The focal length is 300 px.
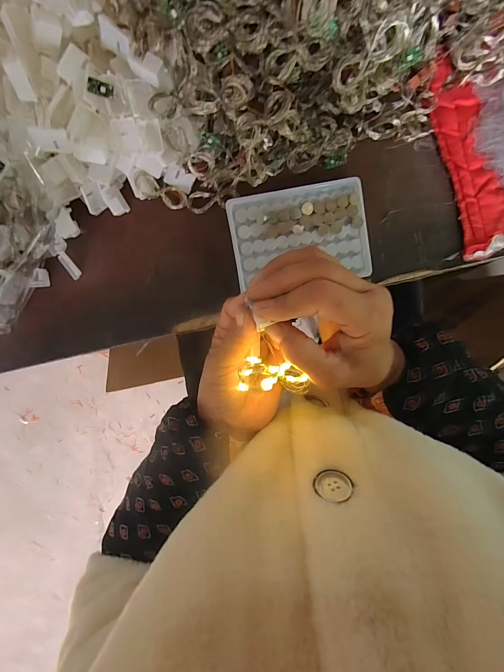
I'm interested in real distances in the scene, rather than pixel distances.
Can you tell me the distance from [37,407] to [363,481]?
122.8 cm

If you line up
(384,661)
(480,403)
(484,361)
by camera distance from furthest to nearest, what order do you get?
1. (484,361)
2. (480,403)
3. (384,661)

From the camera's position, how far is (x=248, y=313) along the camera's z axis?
0.689ft

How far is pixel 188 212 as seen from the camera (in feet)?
1.009

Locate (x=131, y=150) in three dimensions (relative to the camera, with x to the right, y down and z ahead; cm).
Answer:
(-10.7, -16.5, 26.9)

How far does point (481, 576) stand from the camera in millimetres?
135

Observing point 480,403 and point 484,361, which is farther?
point 484,361

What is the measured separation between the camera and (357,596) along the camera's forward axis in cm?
14.0

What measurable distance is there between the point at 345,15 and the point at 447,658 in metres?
0.367

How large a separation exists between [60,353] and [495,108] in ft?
1.634

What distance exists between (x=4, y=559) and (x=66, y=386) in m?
0.730

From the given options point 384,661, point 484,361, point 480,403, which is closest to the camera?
point 384,661

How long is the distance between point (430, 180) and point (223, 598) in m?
0.381

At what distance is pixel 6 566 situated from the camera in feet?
3.756

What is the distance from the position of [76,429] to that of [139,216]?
103.0 cm

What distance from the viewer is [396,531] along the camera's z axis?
0.519 feet

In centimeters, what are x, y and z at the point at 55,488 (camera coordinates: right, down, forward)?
(-71.4, 55.4, 110.3)

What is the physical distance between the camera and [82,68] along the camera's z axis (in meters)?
0.234

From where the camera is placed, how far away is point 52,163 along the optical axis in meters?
0.265

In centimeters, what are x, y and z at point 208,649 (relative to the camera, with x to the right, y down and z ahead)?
(-2.1, 15.4, 14.9)

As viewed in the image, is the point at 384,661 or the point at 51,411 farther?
the point at 51,411

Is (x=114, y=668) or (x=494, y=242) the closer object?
(x=114, y=668)

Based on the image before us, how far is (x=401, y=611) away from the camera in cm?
13.8
